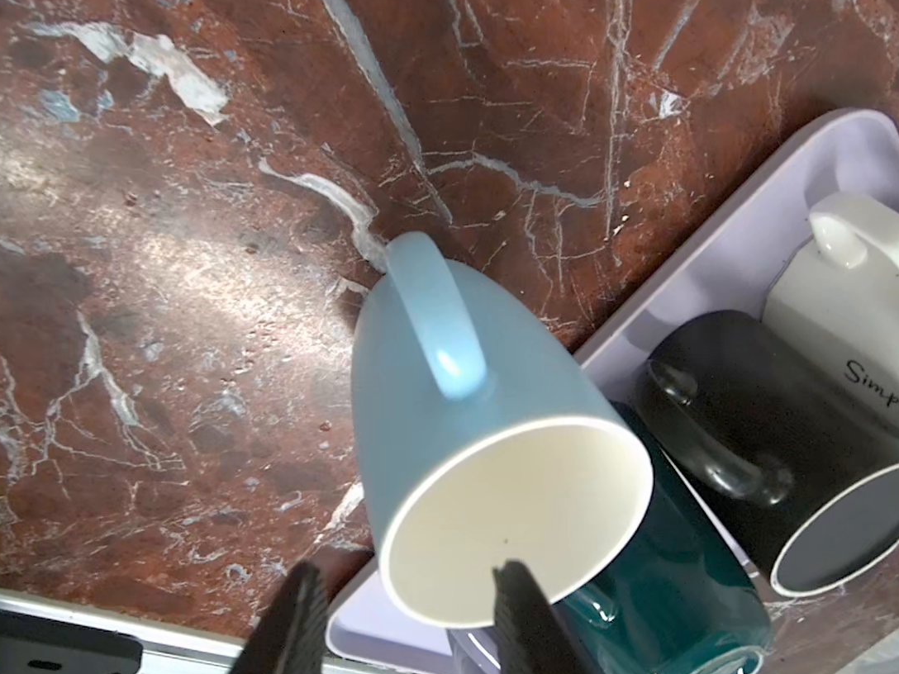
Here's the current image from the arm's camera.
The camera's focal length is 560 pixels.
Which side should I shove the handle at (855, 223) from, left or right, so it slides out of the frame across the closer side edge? Left.
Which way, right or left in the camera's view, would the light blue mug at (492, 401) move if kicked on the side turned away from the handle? Right.
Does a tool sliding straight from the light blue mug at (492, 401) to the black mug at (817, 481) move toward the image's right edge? Yes.
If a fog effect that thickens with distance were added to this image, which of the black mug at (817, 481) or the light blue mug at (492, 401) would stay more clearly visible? The light blue mug.
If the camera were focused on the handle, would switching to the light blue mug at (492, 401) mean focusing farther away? No.
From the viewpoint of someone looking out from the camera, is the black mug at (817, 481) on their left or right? Right.
